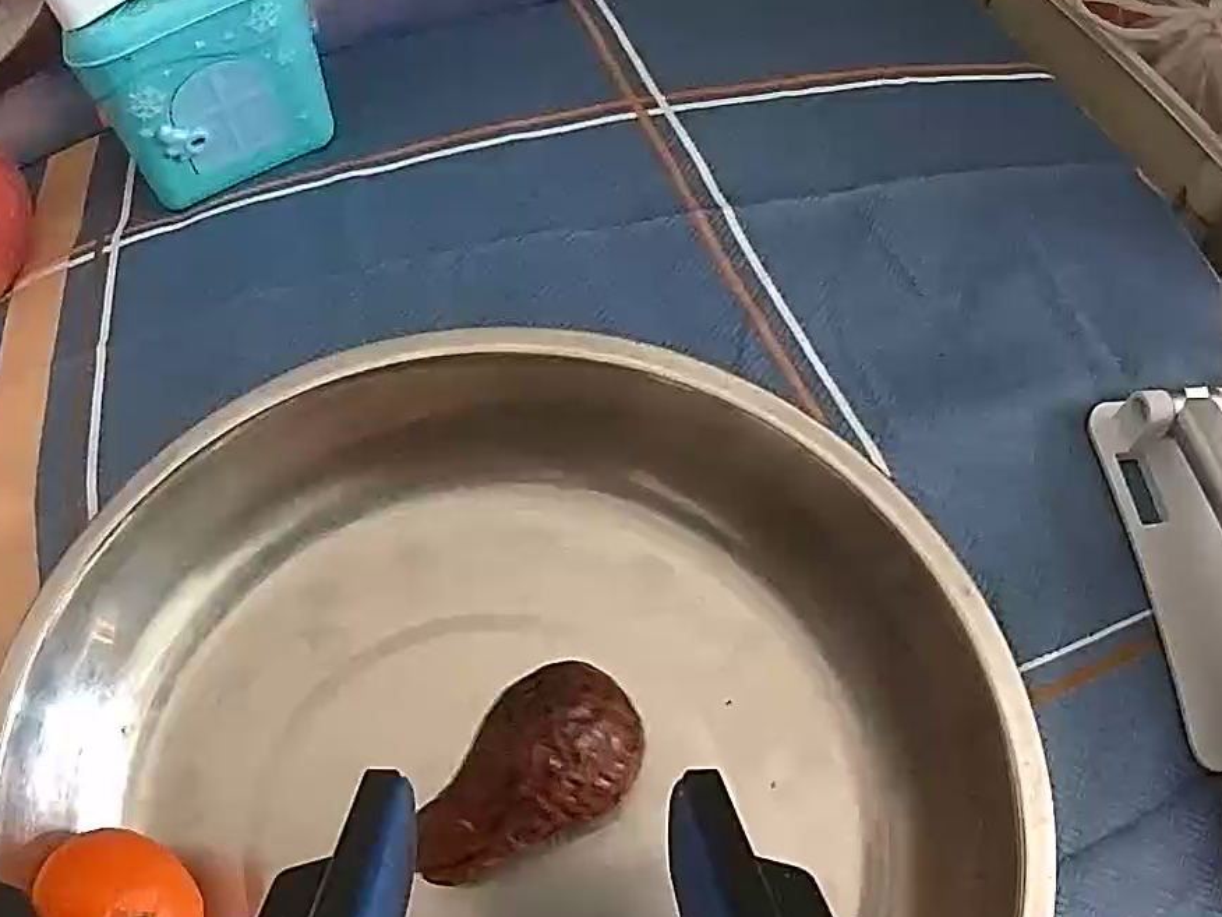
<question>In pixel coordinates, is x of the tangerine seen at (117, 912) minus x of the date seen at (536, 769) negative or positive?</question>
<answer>Negative</answer>
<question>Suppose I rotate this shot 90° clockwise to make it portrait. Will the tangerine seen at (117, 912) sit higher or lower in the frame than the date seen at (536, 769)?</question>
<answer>Higher</answer>
